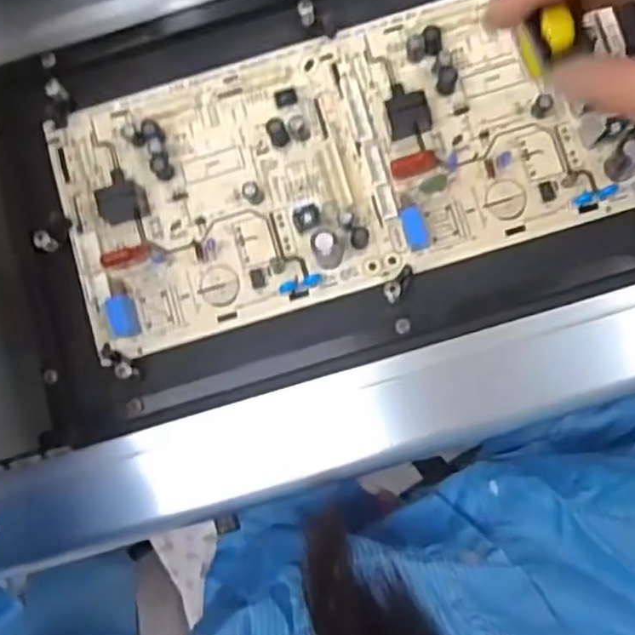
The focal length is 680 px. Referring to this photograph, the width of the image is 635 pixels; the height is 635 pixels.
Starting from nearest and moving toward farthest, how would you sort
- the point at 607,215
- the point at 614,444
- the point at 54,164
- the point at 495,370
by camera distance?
the point at 607,215
the point at 54,164
the point at 614,444
the point at 495,370

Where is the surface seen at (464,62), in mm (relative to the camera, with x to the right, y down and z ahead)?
(73, -127, 341)

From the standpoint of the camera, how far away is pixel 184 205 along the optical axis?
347 millimetres

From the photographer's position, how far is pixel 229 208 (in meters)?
0.34

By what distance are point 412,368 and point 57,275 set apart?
1.164 feet

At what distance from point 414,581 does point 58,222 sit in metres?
0.24

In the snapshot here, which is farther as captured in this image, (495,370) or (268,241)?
(495,370)

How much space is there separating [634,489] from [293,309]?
182mm

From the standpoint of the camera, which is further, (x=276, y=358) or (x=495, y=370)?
(x=495, y=370)

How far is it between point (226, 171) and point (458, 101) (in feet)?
0.39

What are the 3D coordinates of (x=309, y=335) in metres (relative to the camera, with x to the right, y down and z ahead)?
(-0.004, 0.009, 0.333)

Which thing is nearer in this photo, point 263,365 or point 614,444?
point 263,365

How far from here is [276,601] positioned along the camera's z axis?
0.30 meters

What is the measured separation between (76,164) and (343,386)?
335 millimetres

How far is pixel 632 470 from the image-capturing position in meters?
0.33

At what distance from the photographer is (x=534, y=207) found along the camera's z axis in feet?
1.07

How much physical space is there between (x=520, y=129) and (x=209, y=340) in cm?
18.3

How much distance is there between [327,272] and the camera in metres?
0.33

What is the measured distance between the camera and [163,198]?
34.8 centimetres

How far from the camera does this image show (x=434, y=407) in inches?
24.31

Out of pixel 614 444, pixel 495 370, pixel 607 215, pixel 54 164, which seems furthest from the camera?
pixel 495 370

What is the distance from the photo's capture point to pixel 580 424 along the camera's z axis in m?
0.51

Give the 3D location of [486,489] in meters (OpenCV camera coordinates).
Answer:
(0.086, 0.088, 0.341)
